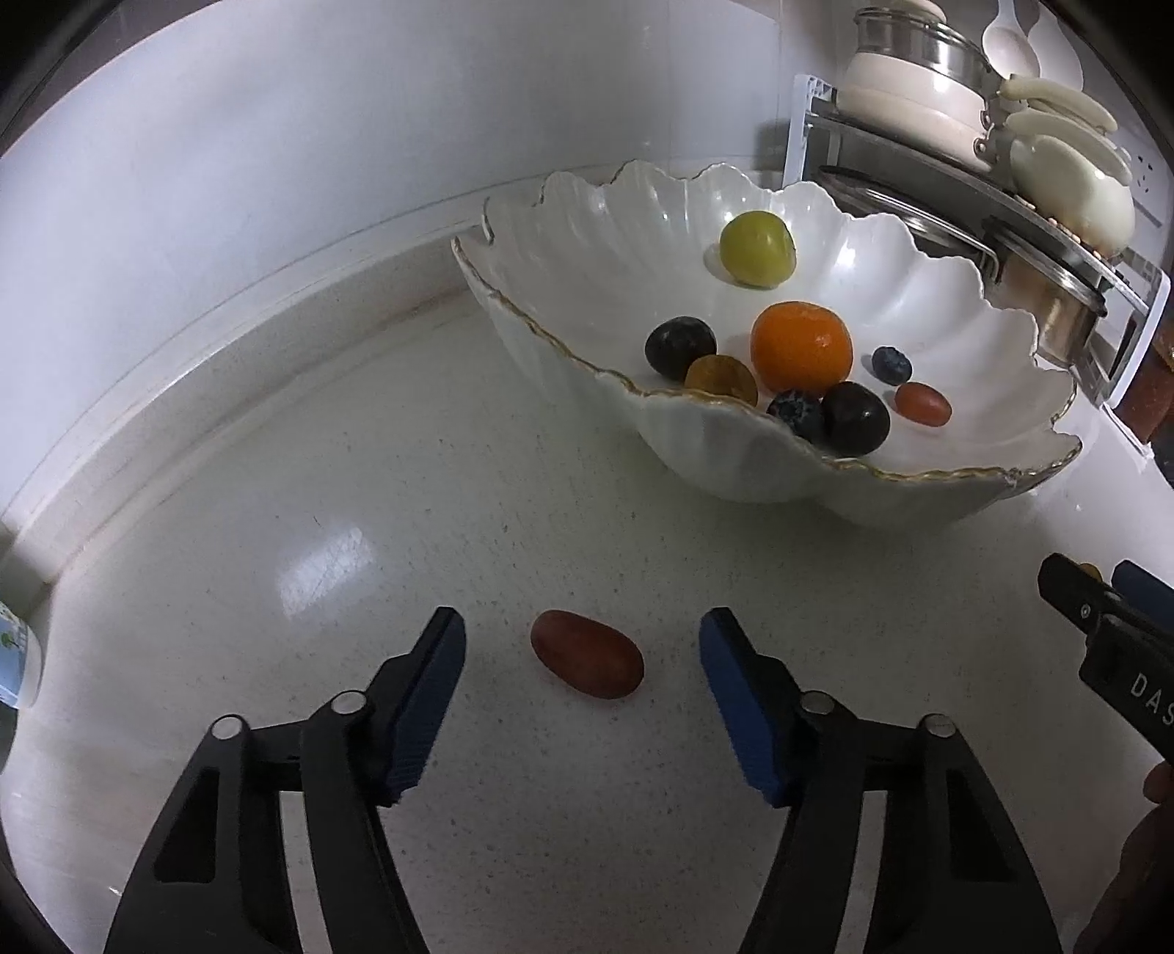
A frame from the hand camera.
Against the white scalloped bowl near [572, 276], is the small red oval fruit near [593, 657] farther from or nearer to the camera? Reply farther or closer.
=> Closer
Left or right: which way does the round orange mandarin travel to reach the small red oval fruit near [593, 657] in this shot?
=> Left
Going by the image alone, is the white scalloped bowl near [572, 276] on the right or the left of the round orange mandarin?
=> Left
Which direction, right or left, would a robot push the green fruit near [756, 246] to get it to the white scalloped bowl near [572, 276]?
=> Left
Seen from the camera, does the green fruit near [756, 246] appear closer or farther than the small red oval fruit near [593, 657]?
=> Farther
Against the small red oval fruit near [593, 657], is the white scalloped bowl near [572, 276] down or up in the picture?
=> Up
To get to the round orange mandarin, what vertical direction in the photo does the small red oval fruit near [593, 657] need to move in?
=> Up
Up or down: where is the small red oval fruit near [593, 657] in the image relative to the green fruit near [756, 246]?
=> Down
